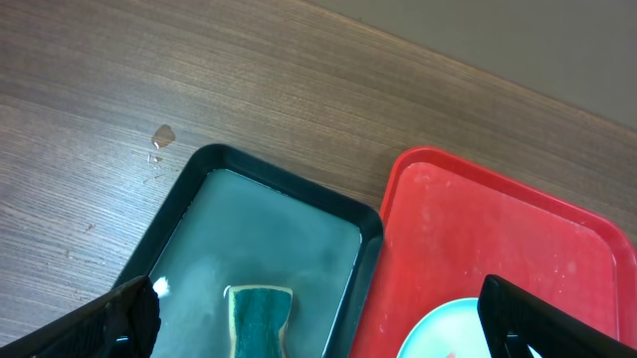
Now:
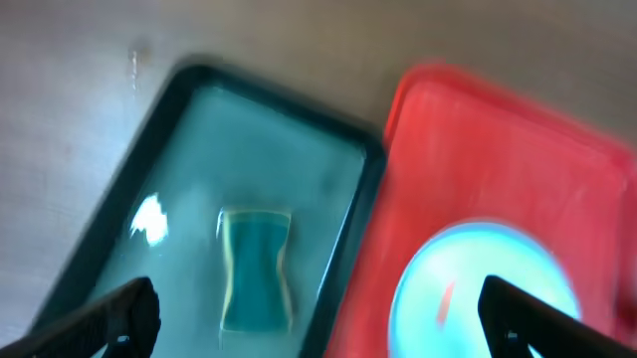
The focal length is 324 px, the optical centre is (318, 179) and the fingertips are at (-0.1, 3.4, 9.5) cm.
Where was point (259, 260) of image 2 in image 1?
[261, 338]
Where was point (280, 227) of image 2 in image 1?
[282, 303]
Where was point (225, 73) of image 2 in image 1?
[237, 157]
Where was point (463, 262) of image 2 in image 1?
[461, 336]
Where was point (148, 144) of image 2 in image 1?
[165, 222]
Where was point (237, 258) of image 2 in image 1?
[240, 335]
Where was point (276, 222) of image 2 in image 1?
[278, 298]
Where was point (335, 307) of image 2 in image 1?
out of view
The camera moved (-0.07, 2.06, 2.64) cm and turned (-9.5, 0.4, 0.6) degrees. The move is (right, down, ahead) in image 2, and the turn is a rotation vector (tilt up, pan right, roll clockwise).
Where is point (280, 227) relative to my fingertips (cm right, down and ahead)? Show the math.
Match in image 1: (282, 303)
Lens distortion: small
With the camera's turn undone = (282, 303) rotated by (9.5, -0.4, -0.6) degrees = (282, 245)
Shift in y = 245 − 227 = 18 px
Pixels from centre = 245 − 179 = 66 px
Depth = (focal length × move down − pixels from centre × move ahead) ÷ shift = (324 × 2.06 − 66 × 2.64) ÷ 18 = (667.44 − 174.24) ÷ 18 = 493.2 ÷ 18 = 27.4 cm
Right of the camera = (x − centre x) × depth ÷ focal length = (280 − 318) × 27.4 ÷ 324 = -3.2 cm
Down from the camera = (y − centre y) × depth ÷ focal length = (227 − 179) × 27.4 ÷ 324 = 4.1 cm
From the fingertips = (right, down, depth) − fingertips = (-3.2, 4.1, 27.4) − (-0.1, 3.4, 9.5) = (-3.1, 0.7, 17.9) cm
Would the fingertips close on that exact spot? no
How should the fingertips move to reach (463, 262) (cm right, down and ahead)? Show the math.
Match in image 1: (461, 336)
Lens distortion: small
With the camera's turn undone = (461, 336) rotated by (9.5, -0.4, -0.6) degrees = (451, 272)
Shift in x = 451 − 463 = -12 px
Pixels from centre = 451 − 318 = 133 px
Depth = (focal length × move right − pixels from centre × move ahead) ÷ shift = (324 × (-0.07) − 133 × 2.64) ÷ (-12) = (-22.68 − 351.12) ÷ (-12) = -373.8 ÷ (-12) = 31.2 cm
Right of the camera = (x − centre x) × depth ÷ focal length = (463 − 318) × 31.2 ÷ 324 = 14.0 cm
Down from the camera = (y − centre y) × depth ÷ focal length = (262 − 179) × 31.2 ÷ 324 = 8.0 cm
From the fingertips = (right, down, depth) − fingertips = (14.0, 8.0, 31.2) − (-0.1, 3.4, 9.5) = (14.1, 4.6, 21.7) cm
Would the fingertips close on that exact spot? no
